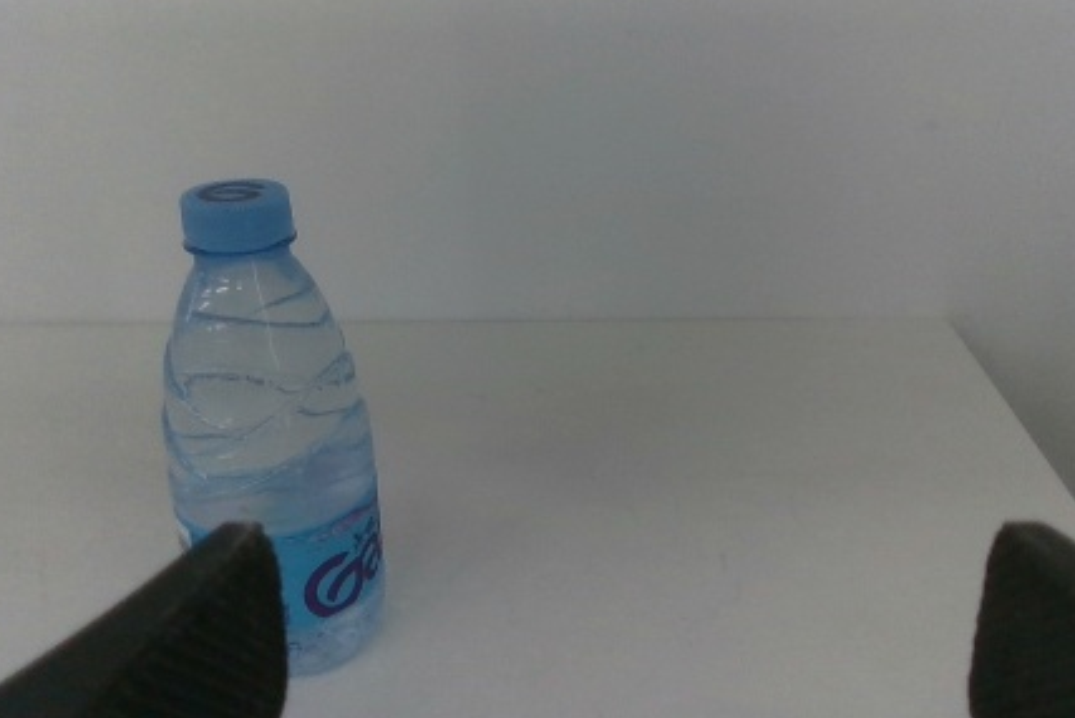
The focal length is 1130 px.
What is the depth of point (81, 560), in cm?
44.5
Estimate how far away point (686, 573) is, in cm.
43.4
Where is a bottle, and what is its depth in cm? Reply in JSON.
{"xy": [265, 419], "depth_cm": 34.5}
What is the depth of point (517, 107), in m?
0.600
